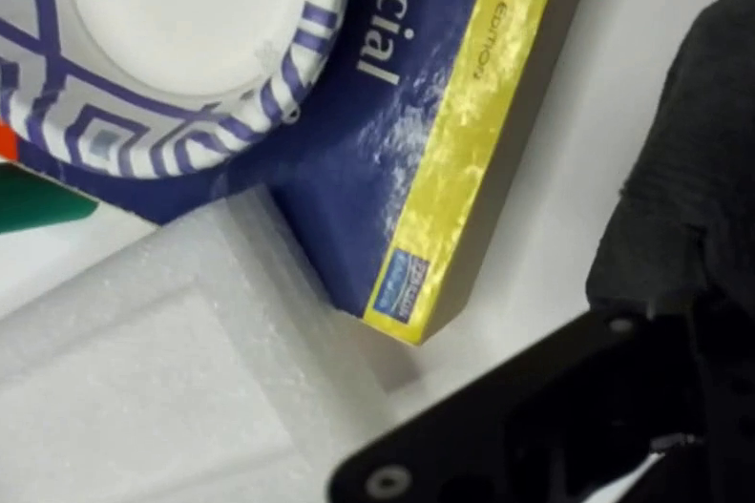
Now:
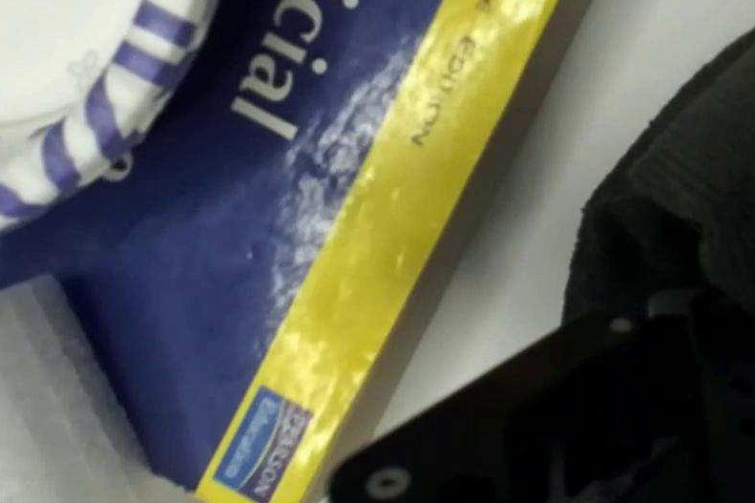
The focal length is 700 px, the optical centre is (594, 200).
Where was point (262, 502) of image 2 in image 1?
[404, 321]
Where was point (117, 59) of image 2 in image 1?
[295, 40]
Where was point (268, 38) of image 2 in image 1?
[375, 19]
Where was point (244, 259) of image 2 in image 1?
[376, 165]
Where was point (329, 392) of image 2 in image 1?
[439, 247]
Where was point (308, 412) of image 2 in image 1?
[427, 261]
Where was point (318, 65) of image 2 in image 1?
[408, 33]
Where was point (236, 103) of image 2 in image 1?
[359, 64]
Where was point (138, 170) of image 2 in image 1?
[303, 116]
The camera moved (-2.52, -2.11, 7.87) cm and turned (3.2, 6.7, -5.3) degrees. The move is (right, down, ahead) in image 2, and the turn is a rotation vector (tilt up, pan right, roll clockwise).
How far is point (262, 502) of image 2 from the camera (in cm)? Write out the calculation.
Match in image 1: (404, 321)
Lens distortion: small
Corrected for the turn = (404, 321) rotated by (-3.2, -6.7, 5.3) degrees = (297, 345)
Shift in y = 345 − 502 = -157 px
Pixels from centre = 345 − 200 = 145 px
Depth = (focal length × move down − pixels from centre × move ahead) / shift = (700 × (-2.11) − 145 × 7.87) / (-157) = (-1477 − 1141.15) / (-157) = -2618.15 / (-157) = 16.7 cm
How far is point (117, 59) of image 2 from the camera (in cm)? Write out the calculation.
Match in image 1: (295, 40)
Lens distortion: small
Corrected for the turn = (295, 40) rotated by (-3.2, -6.7, 5.3) degrees = (213, 41)
Shift in x = 213 − 117 = 96 px
Pixels from centre = 213 − 594 = -381 px
Depth = (focal length × move right − pixels from centre × move ahead) / shift = (700 × (-2.52) − (-381) × 7.87) / 96 = (-1764 − (-2998.47)) / 96 = 1234.47 / 96 = 12.9 cm
